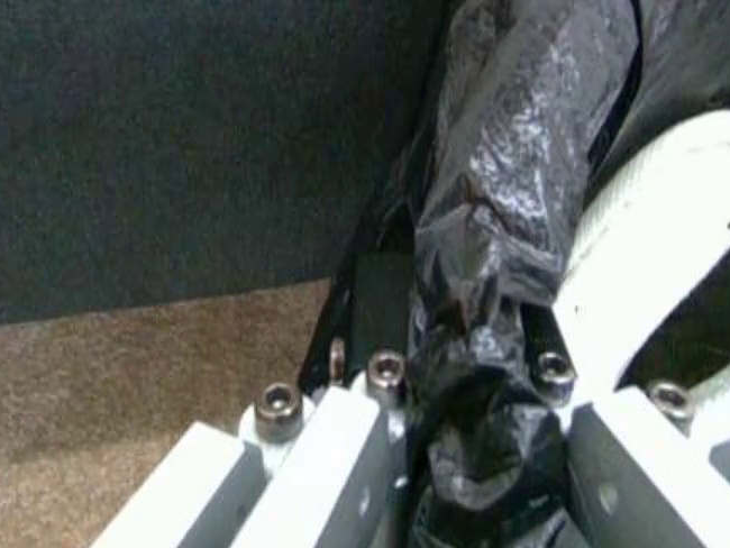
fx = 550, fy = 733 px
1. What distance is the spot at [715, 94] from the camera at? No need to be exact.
Around 16 cm.
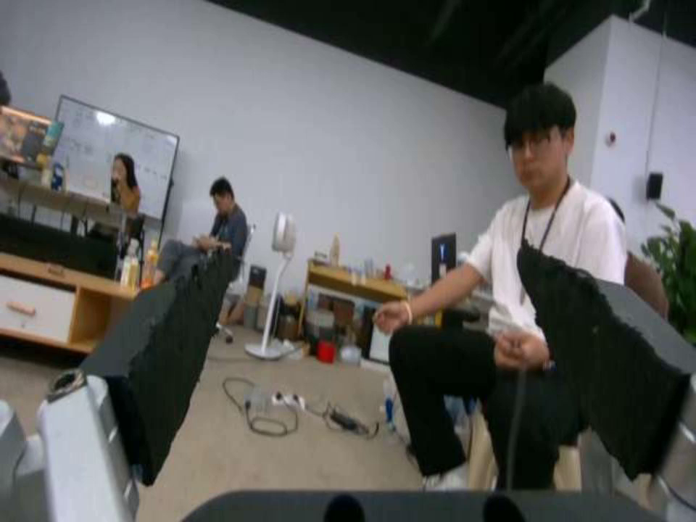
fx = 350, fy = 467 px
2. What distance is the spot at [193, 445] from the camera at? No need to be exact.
Around 145 cm.
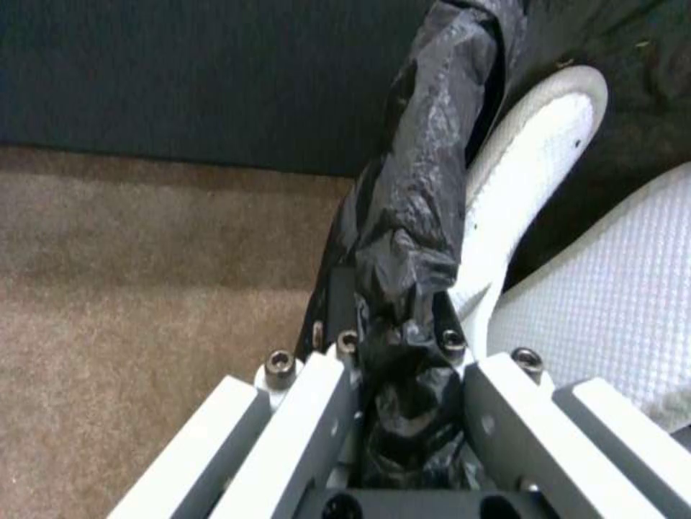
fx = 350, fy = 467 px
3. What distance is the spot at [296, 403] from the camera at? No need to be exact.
Around 8 cm.
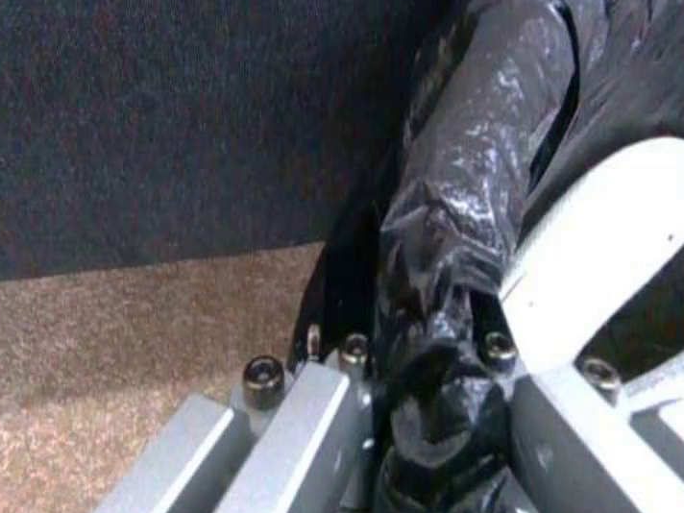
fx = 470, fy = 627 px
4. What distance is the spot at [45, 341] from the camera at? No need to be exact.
Around 39 cm.
